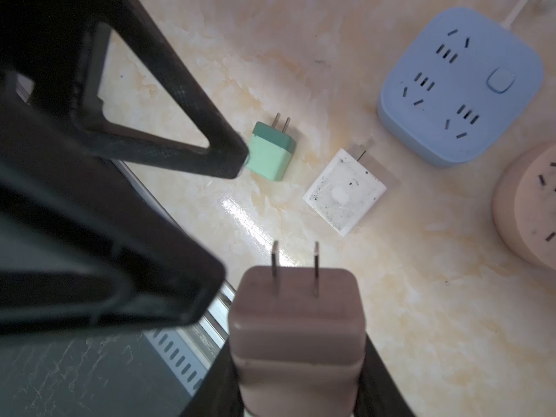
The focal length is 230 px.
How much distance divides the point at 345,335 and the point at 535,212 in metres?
0.206

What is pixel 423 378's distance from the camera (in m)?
0.215

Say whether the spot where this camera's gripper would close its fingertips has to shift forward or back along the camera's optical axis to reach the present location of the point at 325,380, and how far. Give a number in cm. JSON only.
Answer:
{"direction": "back", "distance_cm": 2.5}

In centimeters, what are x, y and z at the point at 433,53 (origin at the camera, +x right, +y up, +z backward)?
(12.6, 11.8, -18.1)

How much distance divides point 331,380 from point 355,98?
0.229m

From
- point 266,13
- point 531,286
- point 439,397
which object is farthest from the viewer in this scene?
point 266,13

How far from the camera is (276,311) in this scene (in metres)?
0.067

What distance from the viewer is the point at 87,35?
8.4 centimetres

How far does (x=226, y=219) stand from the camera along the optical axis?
27.5 cm

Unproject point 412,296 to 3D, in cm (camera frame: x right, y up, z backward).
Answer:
(13.1, -8.0, -21.6)

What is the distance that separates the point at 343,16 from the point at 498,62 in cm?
14.3

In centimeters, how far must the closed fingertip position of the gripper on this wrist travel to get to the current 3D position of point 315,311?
3.6

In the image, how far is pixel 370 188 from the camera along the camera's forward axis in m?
0.197

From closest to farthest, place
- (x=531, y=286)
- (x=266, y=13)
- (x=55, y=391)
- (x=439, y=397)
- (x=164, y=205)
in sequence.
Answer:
(x=531, y=286), (x=439, y=397), (x=266, y=13), (x=164, y=205), (x=55, y=391)

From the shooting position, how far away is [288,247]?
25.3 cm

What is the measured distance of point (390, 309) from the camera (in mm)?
223

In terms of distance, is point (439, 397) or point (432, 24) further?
point (439, 397)

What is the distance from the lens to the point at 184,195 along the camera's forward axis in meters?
0.291

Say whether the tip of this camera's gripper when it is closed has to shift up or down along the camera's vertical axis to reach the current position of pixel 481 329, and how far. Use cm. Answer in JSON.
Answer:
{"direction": "down", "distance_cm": 5.3}

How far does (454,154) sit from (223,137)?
0.602 feet

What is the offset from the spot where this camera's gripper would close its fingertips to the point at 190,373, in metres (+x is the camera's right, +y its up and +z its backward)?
(-0.110, -0.135, -0.196)

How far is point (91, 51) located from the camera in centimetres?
8.7

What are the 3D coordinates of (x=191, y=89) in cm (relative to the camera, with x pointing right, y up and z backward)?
(-3.1, 4.1, -8.8)

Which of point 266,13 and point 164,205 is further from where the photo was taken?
point 164,205

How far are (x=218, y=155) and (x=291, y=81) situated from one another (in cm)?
18.7

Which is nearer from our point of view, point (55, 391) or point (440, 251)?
point (440, 251)

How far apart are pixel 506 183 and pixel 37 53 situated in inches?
11.32
